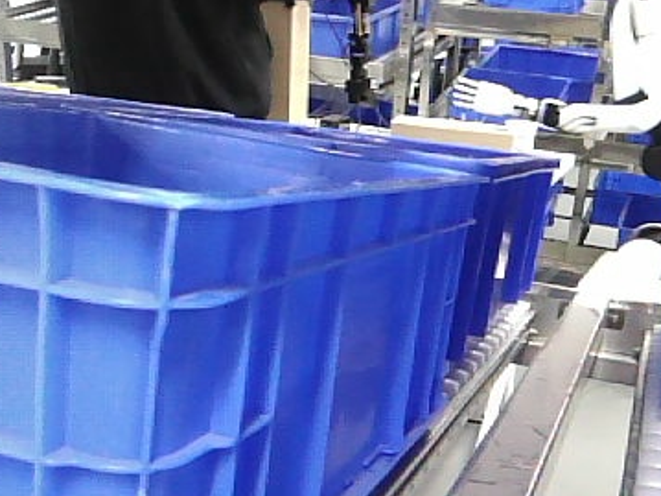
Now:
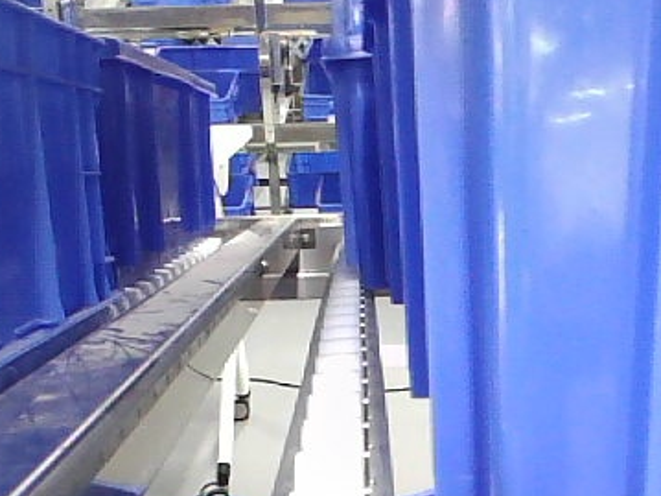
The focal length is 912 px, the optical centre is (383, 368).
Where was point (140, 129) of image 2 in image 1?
[490, 226]
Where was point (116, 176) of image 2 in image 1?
[462, 277]
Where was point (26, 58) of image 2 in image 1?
[425, 219]
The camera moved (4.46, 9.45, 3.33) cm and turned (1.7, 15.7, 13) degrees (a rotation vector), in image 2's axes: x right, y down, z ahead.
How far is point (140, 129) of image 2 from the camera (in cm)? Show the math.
Match in image 1: (490, 226)
Lens distortion: small
Corrected for the turn = (490, 226) rotated by (-1.7, -15.7, -13) degrees = (209, 260)
Parallax in y = 260 - 129 = 131 px
Pixels from centre = 260 - 368 = -108 px
Depth = (focal length * move down - pixels from centre * move ahead) / parallax = (912 * 9.45 - (-108) * 3.33) / 131 = (8618.4 - (-359.64)) / 131 = 8978.04 / 131 = 68.5 cm
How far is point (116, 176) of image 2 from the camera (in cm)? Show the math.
Match in image 1: (462, 277)
Lens distortion: small
Corrected for the turn = (462, 277) rotated by (-1.7, -15.7, -13) degrees = (192, 316)
Parallax in y = 316 - 176 = 140 px
Pixels from centre = 316 - 368 = -52 px
Depth = (focal length * move down - pixels from centre * move ahead) / parallax = (912 * 9.45 - (-52) * 3.33) / 140 = (8618.4 - (-173.16)) / 140 = 8791.56 / 140 = 62.8 cm
